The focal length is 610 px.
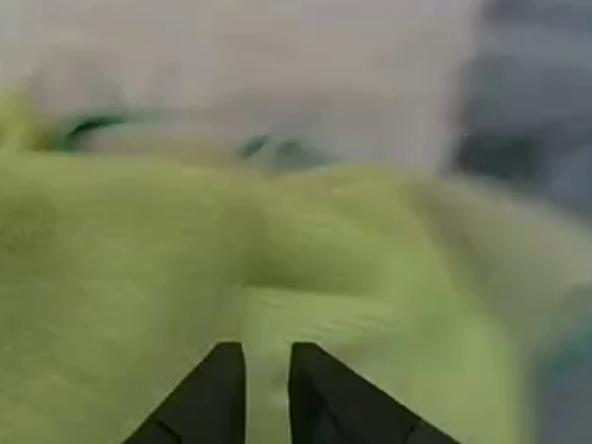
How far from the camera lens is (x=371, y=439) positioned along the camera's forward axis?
70 mm

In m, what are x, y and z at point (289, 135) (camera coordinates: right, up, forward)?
(-0.004, 0.039, 0.281)

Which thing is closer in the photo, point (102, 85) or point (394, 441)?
point (394, 441)

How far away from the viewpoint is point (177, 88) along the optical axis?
25.9 cm

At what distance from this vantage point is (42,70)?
23.8 cm

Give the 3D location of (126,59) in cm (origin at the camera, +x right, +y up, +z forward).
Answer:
(-7.1, 6.8, 25.0)

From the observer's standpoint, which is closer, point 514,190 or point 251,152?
point 251,152

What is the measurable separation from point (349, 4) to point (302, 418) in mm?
232

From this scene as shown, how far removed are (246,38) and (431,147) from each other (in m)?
0.106

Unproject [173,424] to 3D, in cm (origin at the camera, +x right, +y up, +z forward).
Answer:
(-1.5, -2.4, 7.0)

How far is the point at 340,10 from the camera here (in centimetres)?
28.3

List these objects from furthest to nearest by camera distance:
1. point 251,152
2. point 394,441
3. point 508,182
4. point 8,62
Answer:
point 508,182, point 251,152, point 8,62, point 394,441

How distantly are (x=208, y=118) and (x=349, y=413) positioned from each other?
0.206 metres

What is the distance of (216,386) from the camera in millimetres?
83

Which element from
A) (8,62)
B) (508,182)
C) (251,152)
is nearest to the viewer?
(8,62)

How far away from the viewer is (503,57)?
318mm

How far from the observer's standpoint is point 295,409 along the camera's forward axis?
96mm

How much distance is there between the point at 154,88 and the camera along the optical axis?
0.255 m

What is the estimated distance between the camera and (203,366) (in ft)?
0.298

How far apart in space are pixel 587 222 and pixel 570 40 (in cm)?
9.5

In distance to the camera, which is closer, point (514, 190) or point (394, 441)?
point (394, 441)

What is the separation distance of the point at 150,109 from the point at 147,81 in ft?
0.038

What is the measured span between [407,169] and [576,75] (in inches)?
4.19
